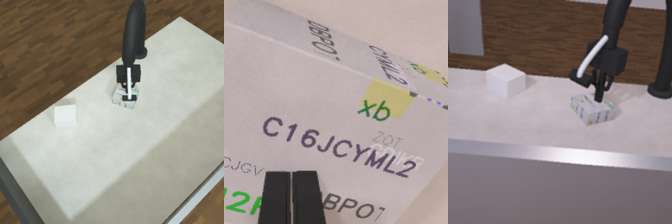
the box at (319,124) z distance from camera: 12.1 cm.
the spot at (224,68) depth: 10.4 cm.
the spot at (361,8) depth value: 14.5 cm.
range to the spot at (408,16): 15.1 cm.
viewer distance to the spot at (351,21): 14.8 cm.
